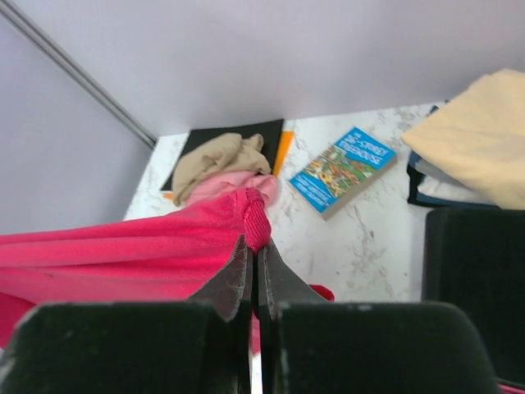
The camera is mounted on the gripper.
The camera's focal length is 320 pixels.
What would the blue book measure tip to tip?
Answer:
Roughly 0.20 m.
